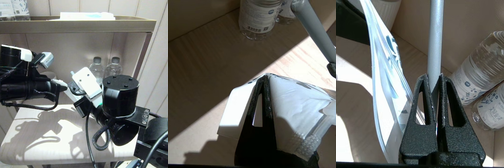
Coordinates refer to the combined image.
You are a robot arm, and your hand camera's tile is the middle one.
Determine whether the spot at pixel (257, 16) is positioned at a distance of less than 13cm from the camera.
No
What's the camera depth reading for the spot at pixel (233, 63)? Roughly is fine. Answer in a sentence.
The camera sees the spot at pixel (233, 63) at a depth of 28cm.
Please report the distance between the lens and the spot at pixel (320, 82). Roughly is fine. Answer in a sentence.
Along the camera's viewing axis, the spot at pixel (320, 82) is 29cm out.
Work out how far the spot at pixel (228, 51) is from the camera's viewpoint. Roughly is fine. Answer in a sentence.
The spot at pixel (228, 51) has a depth from the camera of 29cm.
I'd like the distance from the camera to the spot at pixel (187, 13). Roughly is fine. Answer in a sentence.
The spot at pixel (187, 13) appears at a camera distance of 25cm.
